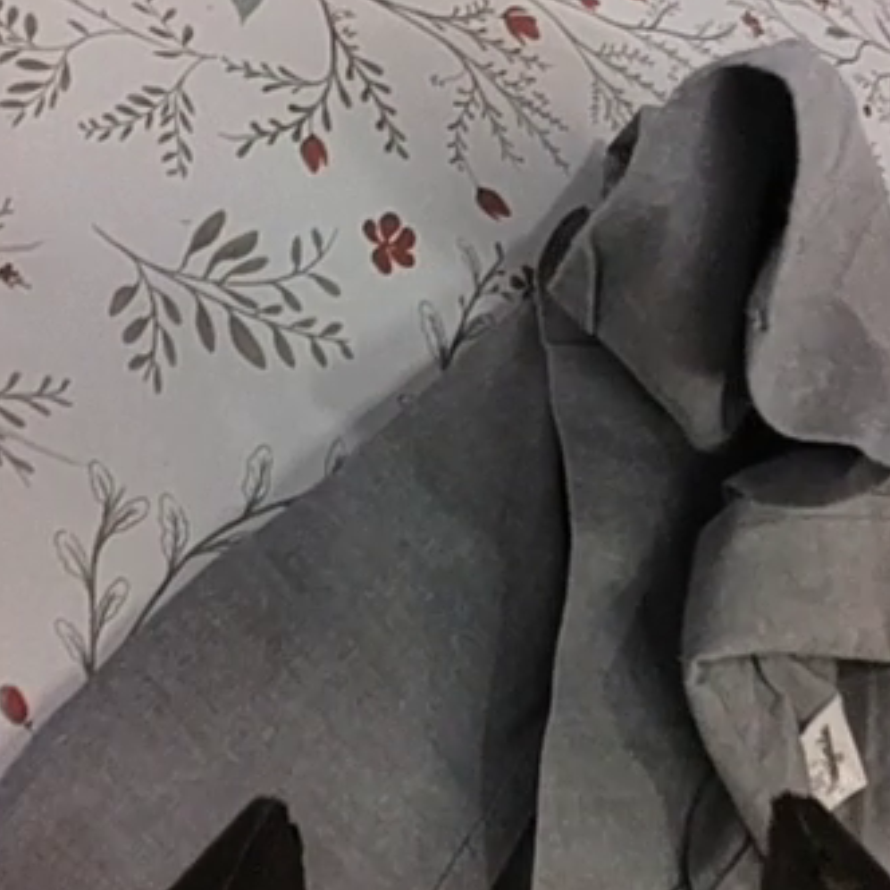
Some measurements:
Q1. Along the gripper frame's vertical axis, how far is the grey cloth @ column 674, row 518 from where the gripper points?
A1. Down by 3.7 cm

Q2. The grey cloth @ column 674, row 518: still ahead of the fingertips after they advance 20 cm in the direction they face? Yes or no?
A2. No

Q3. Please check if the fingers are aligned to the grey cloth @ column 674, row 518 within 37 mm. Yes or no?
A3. No

